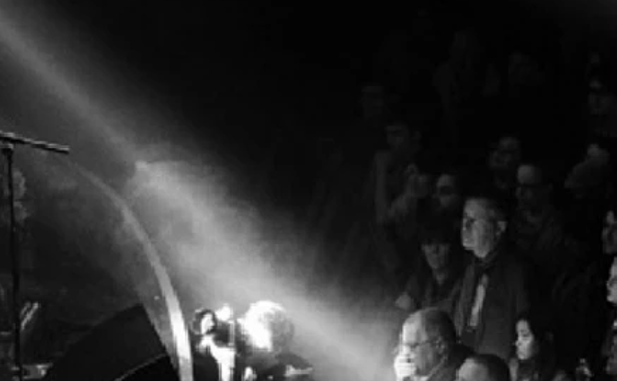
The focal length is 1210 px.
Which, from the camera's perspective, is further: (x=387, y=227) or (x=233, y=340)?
(x=387, y=227)

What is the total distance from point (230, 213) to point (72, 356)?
3121 millimetres

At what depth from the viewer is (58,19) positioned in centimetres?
1215

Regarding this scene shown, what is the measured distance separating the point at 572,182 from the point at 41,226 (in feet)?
15.7

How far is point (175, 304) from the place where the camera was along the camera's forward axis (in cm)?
683

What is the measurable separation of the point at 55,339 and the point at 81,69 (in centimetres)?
415

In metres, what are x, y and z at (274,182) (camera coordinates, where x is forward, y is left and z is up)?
(10.42, 0.29, 0.07)

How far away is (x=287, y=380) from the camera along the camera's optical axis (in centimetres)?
623

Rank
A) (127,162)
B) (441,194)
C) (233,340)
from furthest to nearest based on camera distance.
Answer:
(127,162), (441,194), (233,340)

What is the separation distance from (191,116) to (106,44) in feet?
4.18

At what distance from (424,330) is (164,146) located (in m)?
5.47

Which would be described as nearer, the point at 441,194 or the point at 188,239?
the point at 441,194

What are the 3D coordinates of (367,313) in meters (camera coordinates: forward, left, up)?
(8.39, -0.41, -0.85)

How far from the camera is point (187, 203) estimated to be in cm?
1037

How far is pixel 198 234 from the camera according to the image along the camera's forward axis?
32.7ft

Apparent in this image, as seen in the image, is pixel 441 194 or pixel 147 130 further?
pixel 147 130

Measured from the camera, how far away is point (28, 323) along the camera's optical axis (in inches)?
331

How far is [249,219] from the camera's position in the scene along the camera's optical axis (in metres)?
10.0

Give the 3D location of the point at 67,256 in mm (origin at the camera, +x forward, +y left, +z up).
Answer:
(10039, 2023, -550)

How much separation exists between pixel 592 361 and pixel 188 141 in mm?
5573

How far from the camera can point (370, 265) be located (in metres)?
8.81

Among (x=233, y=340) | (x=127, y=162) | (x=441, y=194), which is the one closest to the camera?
(x=233, y=340)

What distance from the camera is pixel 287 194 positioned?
33.7ft
